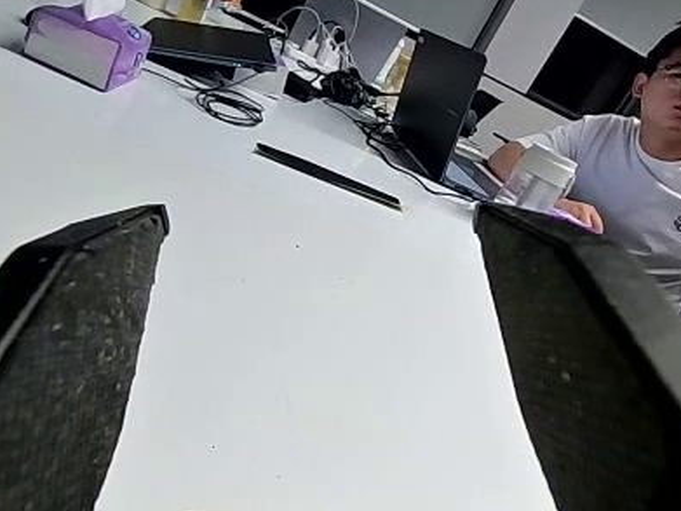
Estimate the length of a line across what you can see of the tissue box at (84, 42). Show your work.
Real span ≈ 6.3 cm
Opposite edges: (71, 75), (95, 19)
Span in pixels = √((95 − 71)² + (75 − 19)²) = 61 px
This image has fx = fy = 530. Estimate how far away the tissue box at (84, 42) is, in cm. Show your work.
Distance from the camera = focal length × real span ÷ span in pixels = 530 × 6.3 ÷ 61 = 54.7 cm
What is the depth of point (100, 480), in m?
0.075
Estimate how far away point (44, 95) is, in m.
0.489
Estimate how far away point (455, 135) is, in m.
0.907
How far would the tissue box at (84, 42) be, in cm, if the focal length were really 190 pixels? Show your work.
Distance from the camera = focal length × real span ÷ span in pixels = 190 × 6.3 ÷ 61 = 19.6 cm
